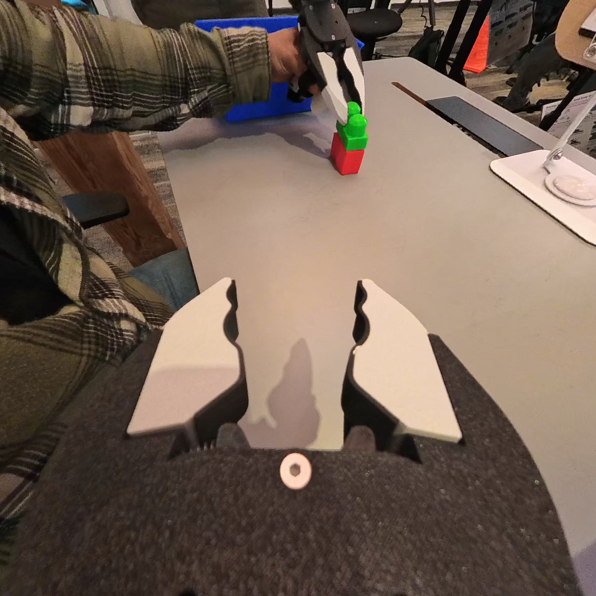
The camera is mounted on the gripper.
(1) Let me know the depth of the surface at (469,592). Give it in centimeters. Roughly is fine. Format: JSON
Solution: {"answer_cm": 4}
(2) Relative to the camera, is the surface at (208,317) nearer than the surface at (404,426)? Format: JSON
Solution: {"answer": false}
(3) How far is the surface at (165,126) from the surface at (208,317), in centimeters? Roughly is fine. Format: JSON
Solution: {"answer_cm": 47}
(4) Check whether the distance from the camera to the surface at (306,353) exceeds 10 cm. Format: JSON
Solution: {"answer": true}
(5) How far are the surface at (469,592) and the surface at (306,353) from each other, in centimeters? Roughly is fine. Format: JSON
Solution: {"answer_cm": 22}
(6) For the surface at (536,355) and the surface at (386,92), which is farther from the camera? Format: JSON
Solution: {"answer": "surface at (386,92)"}
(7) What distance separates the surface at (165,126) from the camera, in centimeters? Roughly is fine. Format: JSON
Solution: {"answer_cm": 41}
